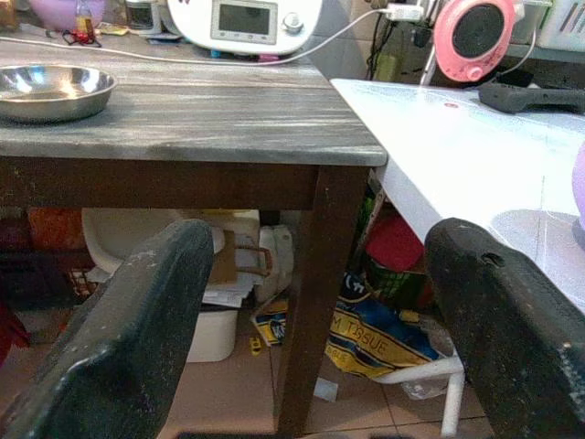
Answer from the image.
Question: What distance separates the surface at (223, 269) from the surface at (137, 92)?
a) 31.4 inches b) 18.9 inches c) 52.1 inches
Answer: b)

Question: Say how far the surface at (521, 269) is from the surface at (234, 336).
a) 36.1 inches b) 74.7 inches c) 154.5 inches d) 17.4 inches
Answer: a)

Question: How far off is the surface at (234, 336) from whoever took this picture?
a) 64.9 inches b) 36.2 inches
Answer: b)

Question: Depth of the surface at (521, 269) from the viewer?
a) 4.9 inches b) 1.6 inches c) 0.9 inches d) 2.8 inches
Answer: d)

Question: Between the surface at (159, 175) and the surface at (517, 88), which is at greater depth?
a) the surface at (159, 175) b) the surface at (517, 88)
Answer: b)

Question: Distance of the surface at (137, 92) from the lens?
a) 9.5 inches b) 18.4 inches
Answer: b)

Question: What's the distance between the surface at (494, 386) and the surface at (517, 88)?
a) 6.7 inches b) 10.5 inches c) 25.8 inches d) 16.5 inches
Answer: c)

